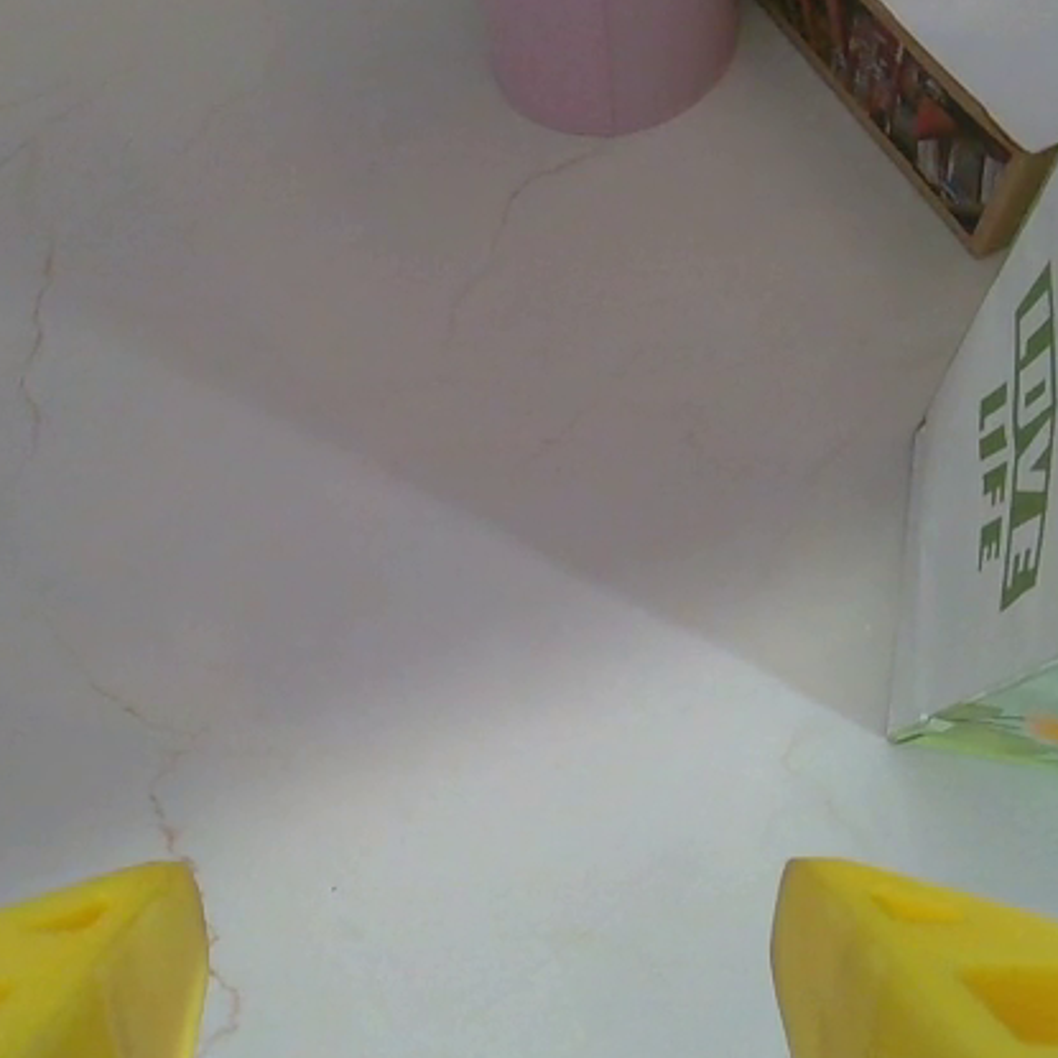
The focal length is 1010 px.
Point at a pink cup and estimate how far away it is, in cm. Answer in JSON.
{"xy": [608, 19], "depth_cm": 35.5}
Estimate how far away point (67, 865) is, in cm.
35.4
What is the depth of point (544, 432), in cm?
37.2
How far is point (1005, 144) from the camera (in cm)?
31.6
